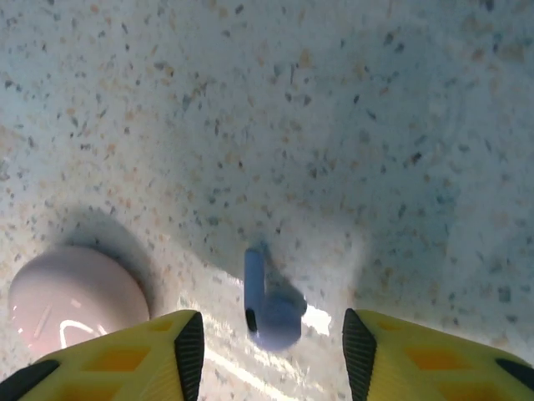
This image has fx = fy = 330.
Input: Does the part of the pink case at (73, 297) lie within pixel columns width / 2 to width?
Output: no
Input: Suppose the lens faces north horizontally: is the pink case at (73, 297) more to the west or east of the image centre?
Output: west
